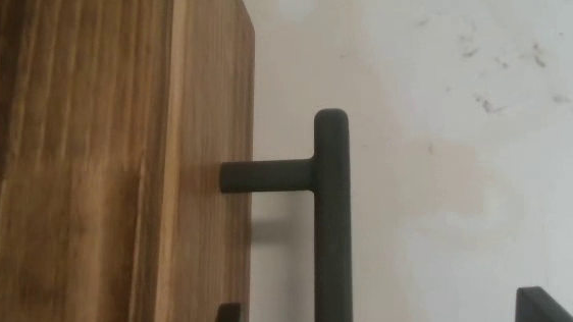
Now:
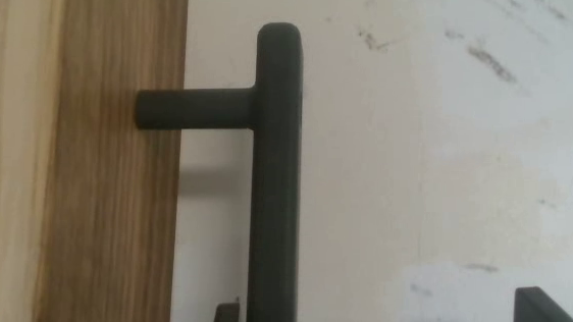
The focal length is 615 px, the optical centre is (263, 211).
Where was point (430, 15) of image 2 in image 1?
[539, 82]
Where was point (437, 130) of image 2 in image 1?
[554, 180]
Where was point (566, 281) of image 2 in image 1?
out of view
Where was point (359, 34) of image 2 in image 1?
[477, 99]
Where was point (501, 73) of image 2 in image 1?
out of view
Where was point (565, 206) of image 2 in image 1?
out of view
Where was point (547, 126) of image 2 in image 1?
out of view
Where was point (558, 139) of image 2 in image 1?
out of view
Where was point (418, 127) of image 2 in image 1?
[536, 178]
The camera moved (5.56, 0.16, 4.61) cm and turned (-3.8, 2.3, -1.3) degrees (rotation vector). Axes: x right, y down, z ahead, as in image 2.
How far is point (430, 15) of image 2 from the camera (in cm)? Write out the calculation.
Match in image 1: (539, 82)
Lens distortion: small
With the camera's turn undone = (539, 82) rotated by (3.8, -2.3, 1.3) degrees = (517, 47)
Disparity in x = 517 - 430 = 87 px
Pixels from centre = 517 - 263 = 254 px
Depth = (focal length * move right - pixels from centre * move ahead) / disparity = (615 * 5.56 - 254 * 4.61) / 87 = (3419.4 - 1170.94) / 87 = 2248.46 / 87 = 25.8 cm
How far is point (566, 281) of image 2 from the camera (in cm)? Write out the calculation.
Match in image 1: out of view, so can't triangulate
Depth by eye ≈ 23.7 cm
